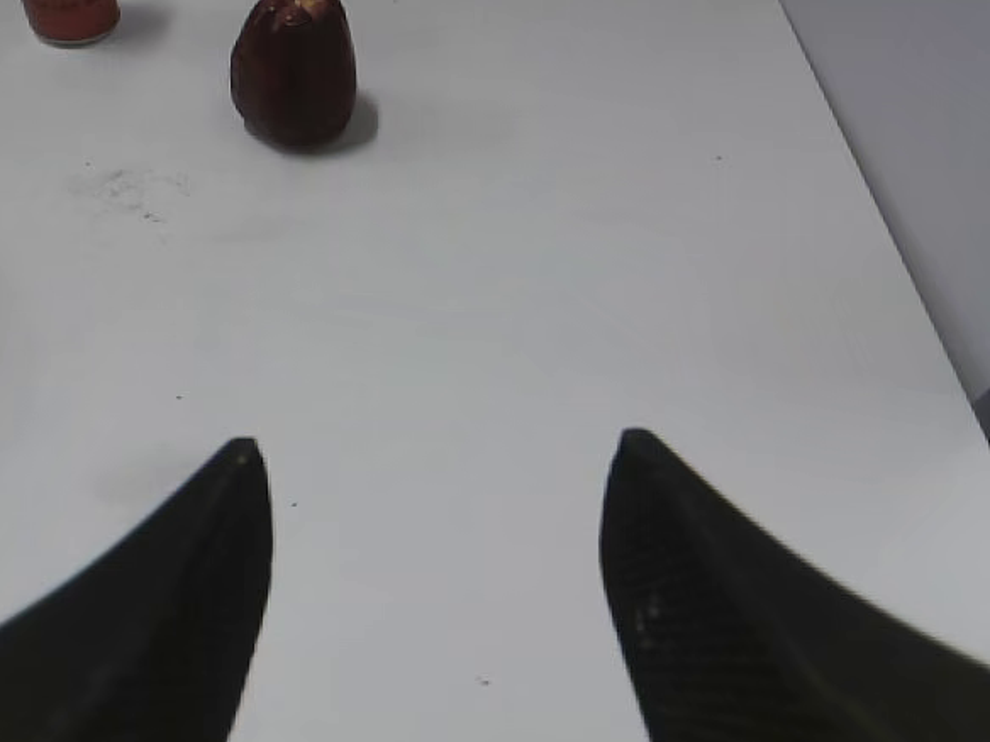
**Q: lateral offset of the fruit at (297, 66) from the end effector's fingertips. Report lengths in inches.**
2.9 inches to the left

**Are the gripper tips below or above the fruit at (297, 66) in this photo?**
below

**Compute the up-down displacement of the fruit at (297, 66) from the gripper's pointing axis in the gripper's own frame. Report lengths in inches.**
0.6 inches up

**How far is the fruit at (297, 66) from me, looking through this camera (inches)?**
approx. 18.0 inches

